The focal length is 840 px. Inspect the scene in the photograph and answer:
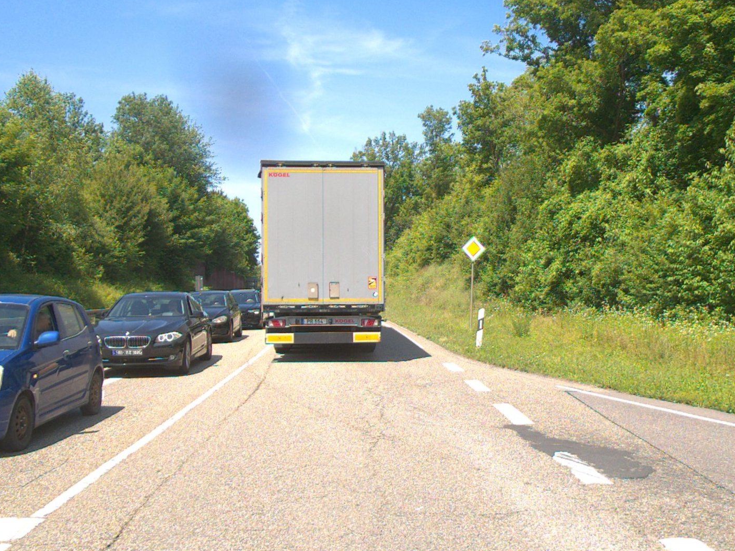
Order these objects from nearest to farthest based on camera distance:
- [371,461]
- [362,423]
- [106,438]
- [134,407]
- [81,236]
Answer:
1. [371,461]
2. [106,438]
3. [362,423]
4. [134,407]
5. [81,236]

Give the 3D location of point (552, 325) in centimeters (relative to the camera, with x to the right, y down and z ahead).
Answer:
(560, 143, 2527)

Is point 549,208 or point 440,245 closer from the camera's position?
point 549,208

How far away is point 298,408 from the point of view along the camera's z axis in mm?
11195

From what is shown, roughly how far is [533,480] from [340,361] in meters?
10.8

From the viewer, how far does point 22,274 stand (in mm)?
40396

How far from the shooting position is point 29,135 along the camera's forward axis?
1562 inches

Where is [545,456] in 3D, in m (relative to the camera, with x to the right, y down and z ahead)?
(1.72, 1.67, 8.09)

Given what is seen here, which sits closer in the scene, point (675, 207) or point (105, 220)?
point (675, 207)

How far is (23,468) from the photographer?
7690mm

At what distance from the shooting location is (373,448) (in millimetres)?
8318

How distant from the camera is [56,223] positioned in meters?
40.9

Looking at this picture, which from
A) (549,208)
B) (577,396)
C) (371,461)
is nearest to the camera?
(371,461)

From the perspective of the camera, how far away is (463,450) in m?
8.32

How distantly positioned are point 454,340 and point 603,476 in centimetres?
1559

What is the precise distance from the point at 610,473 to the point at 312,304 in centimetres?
1032

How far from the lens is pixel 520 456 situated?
8.13 meters

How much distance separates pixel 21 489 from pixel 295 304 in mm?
10472

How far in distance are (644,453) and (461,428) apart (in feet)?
7.32

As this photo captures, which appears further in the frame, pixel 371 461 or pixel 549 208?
pixel 549 208

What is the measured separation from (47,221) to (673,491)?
40079mm

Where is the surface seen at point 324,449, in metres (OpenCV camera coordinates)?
(-0.42, 1.62, 8.24)

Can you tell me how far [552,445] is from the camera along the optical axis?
866 cm
